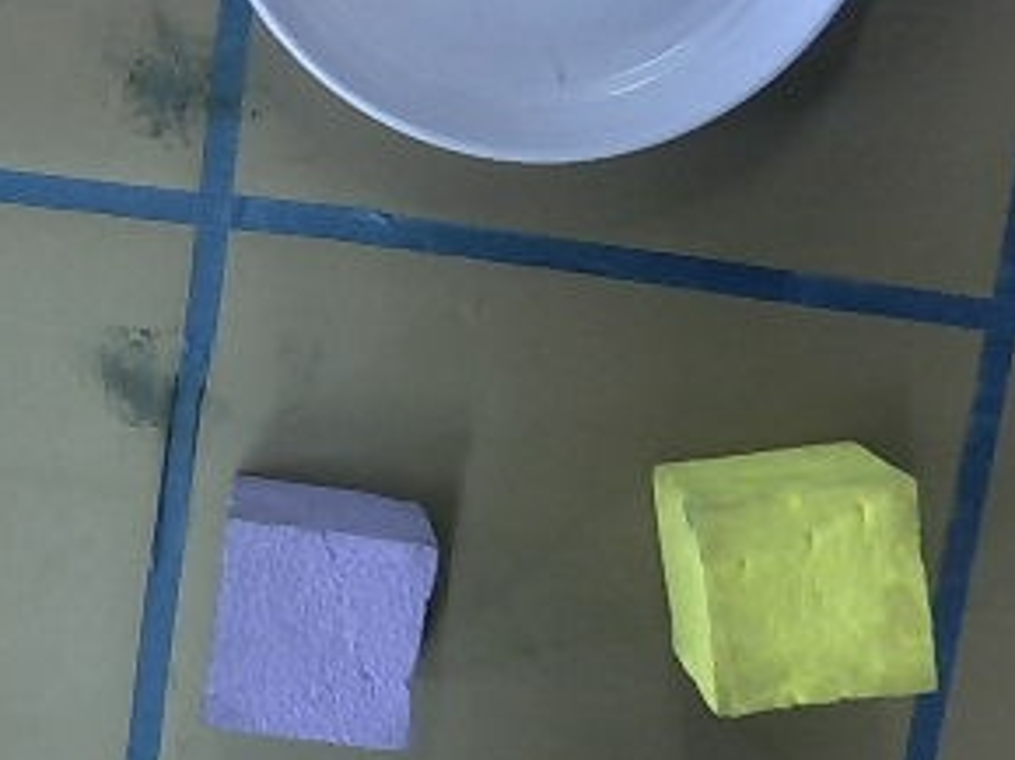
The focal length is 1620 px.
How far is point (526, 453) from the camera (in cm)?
49.3
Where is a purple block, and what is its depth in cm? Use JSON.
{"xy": [323, 565], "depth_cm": 43.4}
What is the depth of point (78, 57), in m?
0.480
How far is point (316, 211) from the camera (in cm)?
48.4
